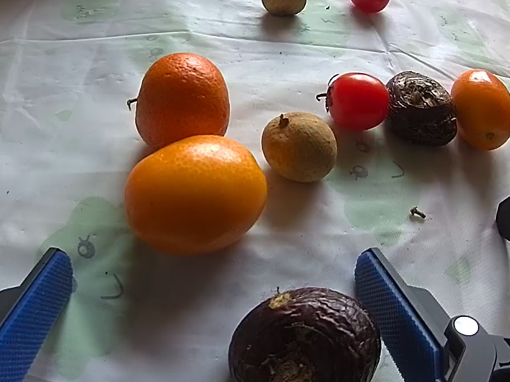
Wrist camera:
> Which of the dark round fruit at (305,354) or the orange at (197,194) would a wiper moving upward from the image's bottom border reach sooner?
The dark round fruit.
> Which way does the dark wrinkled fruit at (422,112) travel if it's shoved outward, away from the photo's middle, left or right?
Right.
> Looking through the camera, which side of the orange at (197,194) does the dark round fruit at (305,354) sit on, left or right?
Right.
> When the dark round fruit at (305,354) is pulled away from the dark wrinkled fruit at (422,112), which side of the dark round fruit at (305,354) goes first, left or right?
Left.
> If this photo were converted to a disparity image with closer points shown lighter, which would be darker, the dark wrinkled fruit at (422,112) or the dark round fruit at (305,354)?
The dark wrinkled fruit.
